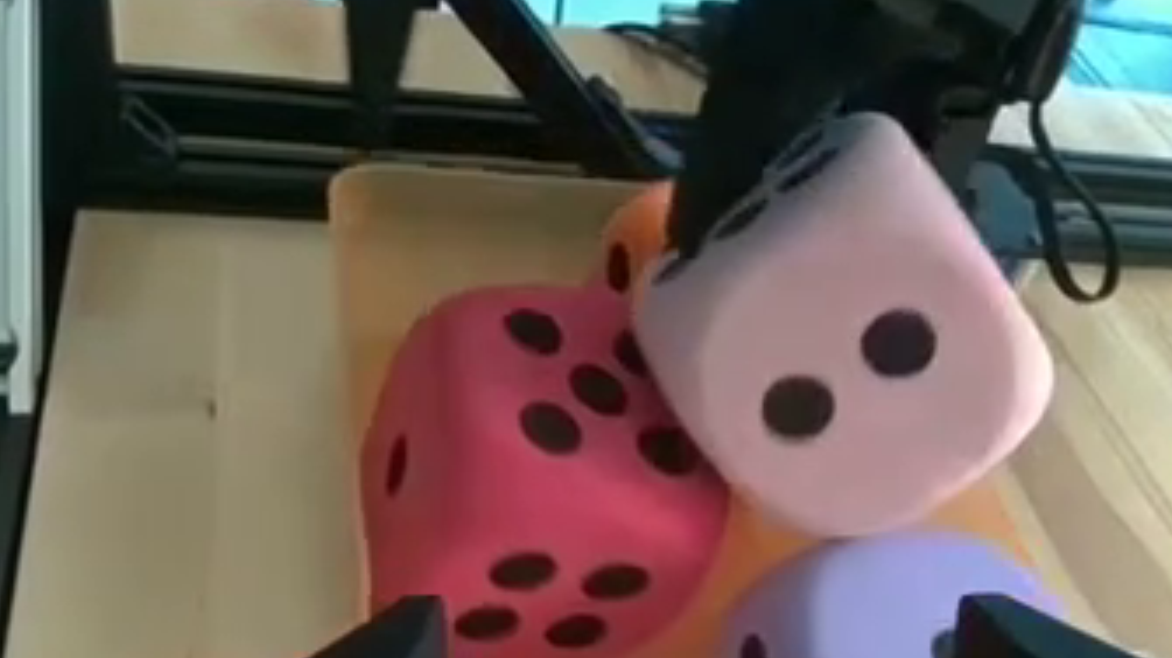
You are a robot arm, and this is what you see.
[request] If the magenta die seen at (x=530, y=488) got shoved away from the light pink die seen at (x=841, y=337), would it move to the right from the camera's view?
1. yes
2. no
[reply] 2. no
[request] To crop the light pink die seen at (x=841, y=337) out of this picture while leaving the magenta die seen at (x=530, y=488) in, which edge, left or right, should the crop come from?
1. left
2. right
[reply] 2. right
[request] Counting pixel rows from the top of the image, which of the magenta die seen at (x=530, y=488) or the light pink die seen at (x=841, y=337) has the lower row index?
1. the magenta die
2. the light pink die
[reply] 2. the light pink die
